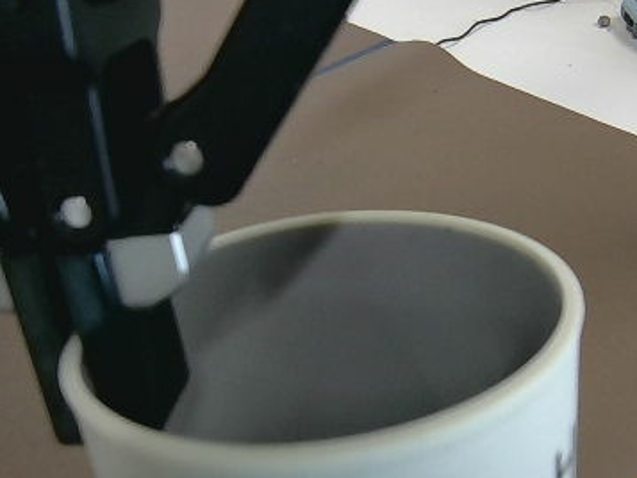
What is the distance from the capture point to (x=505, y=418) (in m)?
0.115

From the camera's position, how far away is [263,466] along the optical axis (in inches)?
4.33

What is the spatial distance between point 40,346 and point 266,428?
0.067 metres

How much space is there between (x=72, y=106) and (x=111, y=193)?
0.015 m

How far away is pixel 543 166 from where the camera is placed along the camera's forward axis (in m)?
0.584

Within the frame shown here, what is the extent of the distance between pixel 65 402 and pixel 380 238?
0.073 m

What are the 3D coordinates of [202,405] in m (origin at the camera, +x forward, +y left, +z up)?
(0.183, 0.026, -0.037)

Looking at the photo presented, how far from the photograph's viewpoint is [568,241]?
1.680 ft

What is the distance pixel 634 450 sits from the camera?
1.244 feet

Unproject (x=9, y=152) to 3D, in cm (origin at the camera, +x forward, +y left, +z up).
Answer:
(13.1, 4.8, 1.3)

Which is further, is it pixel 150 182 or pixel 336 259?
pixel 336 259

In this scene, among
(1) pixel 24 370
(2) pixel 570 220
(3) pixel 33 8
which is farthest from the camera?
(2) pixel 570 220

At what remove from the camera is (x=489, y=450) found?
0.115 m

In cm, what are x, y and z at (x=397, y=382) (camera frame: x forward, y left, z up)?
(19.0, -1.8, -3.3)

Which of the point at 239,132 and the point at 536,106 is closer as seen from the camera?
the point at 239,132

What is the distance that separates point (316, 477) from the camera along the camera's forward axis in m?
0.109

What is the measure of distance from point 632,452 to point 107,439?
1.049 ft

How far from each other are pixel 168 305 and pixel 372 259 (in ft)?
0.164

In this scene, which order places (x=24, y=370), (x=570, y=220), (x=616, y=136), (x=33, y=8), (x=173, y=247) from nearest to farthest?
(x=33, y=8), (x=173, y=247), (x=24, y=370), (x=570, y=220), (x=616, y=136)

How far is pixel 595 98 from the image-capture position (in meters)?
0.894

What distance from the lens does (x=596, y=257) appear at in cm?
49.9

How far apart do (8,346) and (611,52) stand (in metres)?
0.810

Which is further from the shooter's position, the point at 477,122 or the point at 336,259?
the point at 477,122
